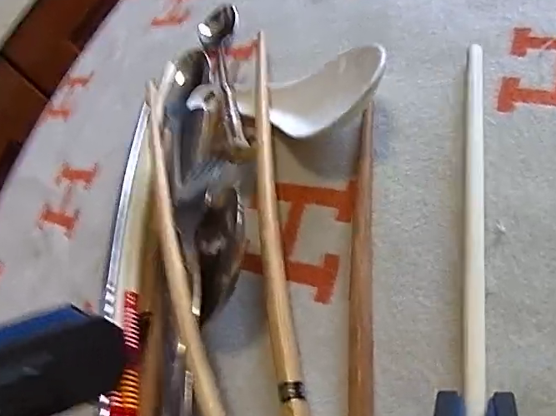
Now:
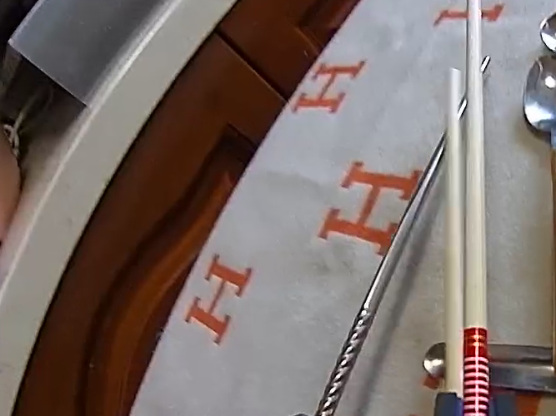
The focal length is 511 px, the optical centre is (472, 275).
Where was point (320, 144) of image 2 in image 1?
[52, 148]
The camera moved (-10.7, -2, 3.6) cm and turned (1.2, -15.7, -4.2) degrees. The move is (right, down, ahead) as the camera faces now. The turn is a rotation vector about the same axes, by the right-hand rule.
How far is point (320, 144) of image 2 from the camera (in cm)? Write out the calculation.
Same point in image 1: (52, 148)
Lens distortion: too large to triangulate
Estimated depth ≈ 27.5 cm
